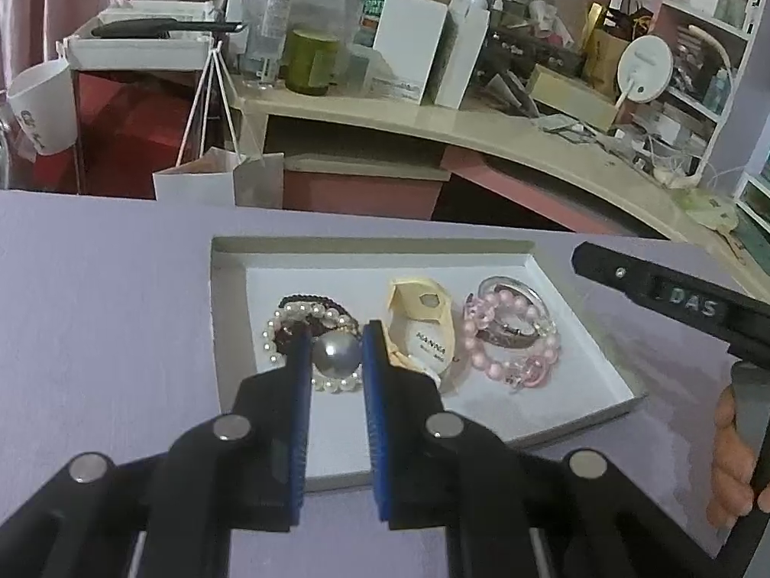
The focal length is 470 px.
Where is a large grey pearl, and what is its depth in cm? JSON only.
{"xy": [337, 352], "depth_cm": 12.6}
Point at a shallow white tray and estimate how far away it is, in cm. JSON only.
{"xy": [587, 391], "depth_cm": 31.0}
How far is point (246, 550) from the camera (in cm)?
18.4
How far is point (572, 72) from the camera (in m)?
1.07
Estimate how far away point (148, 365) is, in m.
0.26
